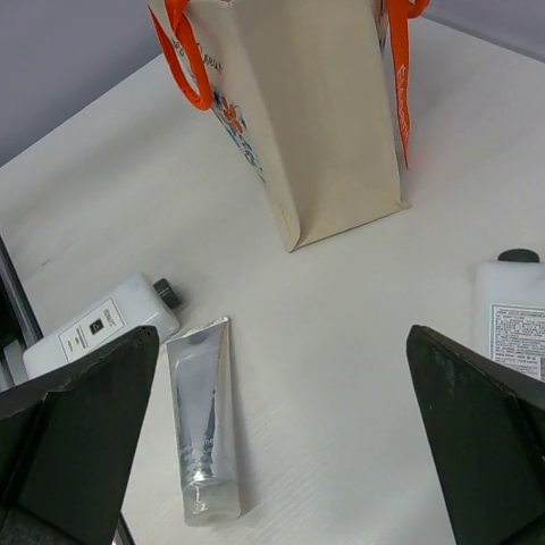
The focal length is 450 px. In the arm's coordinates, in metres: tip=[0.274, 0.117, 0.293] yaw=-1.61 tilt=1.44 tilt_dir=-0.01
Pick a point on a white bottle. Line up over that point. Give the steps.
White bottle: at (520, 318)
Where the gripper would land: (364, 469)
Error right in the picture ≈ 0.144 m
Error up in the picture ≈ 0.101 m
Picture right, in the arm's axes = (cos(yaw), sin(yaw)) = (cos(-1.61), sin(-1.61)) = (-0.039, -0.999)
Picture up, in the arm's axes = (-sin(yaw), cos(yaw)) = (0.999, -0.039)
Move = error right · picture right + error up · picture up = 0.144 · (-0.039, -0.999) + 0.101 · (0.999, -0.039) = (0.095, -0.148) m
Target = tip + move = (0.274, 0.117) + (0.095, -0.148) = (0.369, -0.031) m
Length of the move = √(0.095² + (-0.148)²) = 0.176 m
Lined up before moving (within 0.02 m)? 0.176 ≥ 0.02, so no
